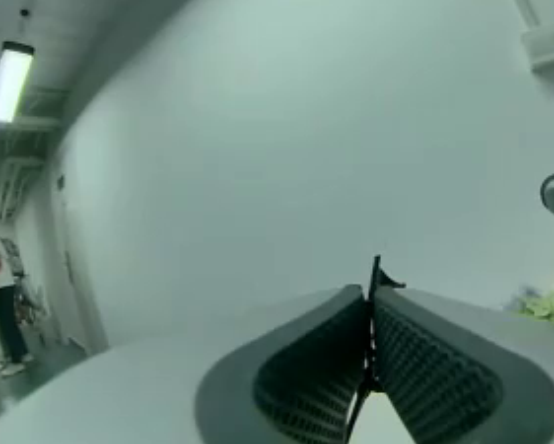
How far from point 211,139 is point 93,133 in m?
1.466

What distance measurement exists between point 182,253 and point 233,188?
19.53 inches

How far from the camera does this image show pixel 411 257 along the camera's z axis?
0.724 meters

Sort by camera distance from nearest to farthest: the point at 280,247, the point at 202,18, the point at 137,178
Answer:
the point at 280,247, the point at 202,18, the point at 137,178

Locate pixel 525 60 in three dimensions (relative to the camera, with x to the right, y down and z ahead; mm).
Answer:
(539, -340, 434)

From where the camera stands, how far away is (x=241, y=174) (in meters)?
1.078

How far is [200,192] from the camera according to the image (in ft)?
4.129

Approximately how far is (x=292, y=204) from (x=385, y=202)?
1.013 ft

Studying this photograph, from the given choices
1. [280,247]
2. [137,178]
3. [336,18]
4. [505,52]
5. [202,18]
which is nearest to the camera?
[505,52]

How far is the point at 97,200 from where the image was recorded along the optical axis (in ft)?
6.999

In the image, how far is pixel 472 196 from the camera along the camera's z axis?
23.26 inches

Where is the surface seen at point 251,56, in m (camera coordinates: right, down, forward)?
(-0.116, -0.575, 0.963)

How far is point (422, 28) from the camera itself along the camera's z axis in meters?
0.569

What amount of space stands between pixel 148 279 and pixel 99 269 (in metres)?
0.899

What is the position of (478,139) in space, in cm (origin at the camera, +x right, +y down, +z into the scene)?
(45.3, -17.4, 55.1)

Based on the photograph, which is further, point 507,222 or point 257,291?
point 257,291

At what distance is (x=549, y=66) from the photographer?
1.319 feet

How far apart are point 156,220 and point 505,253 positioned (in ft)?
4.887

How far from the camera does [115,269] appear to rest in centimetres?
207.3

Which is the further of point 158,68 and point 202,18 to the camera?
point 158,68

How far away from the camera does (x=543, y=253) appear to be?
50.7 cm

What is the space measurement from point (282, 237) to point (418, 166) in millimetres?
502
